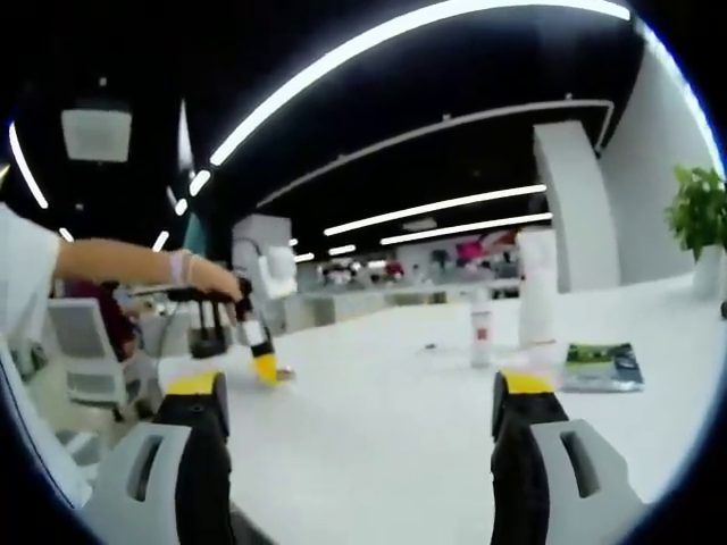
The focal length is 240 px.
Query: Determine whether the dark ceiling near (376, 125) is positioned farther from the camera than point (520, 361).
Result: yes
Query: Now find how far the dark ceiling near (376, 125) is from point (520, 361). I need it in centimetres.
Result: My estimate is 312.9 cm.
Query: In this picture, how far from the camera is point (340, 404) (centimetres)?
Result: About 25.6 cm.
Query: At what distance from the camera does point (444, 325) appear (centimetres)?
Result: I'd estimate 66.1 cm.
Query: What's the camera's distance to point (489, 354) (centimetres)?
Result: I'd estimate 30.6 cm.
